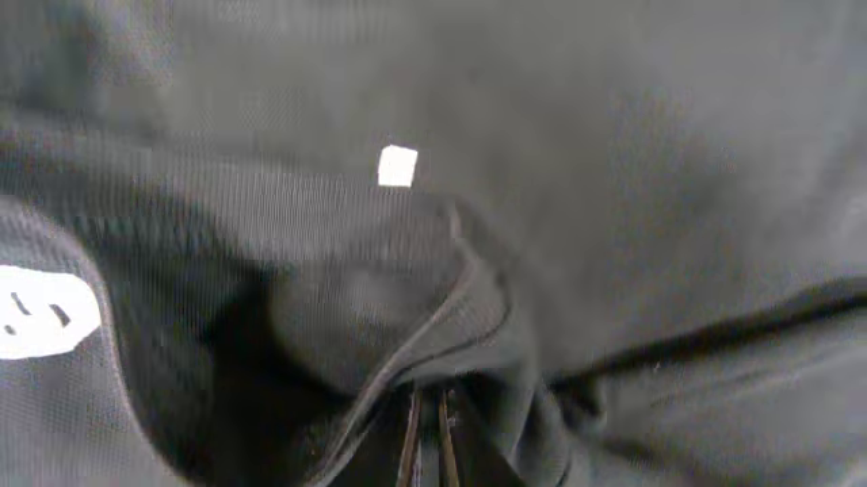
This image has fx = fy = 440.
| forward end effector travel left to the white tag at [396, 167] | 40mm |
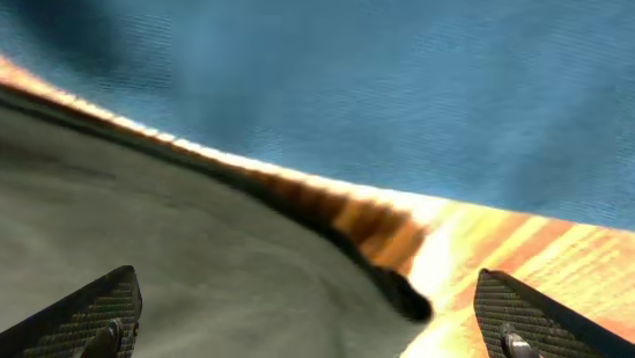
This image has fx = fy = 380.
| forward end effector travel left to the blue shirt at [413, 57] | 17mm |
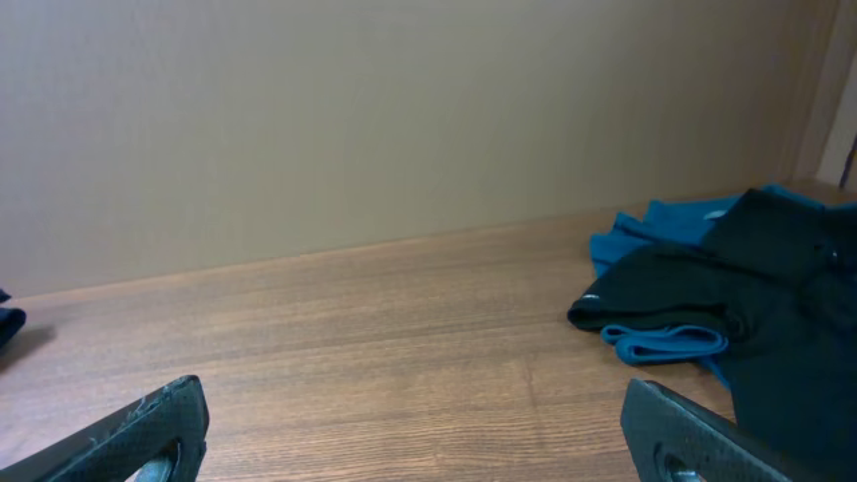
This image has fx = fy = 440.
| forward end effector travel left to the black shirt at [750, 289] | 243mm |
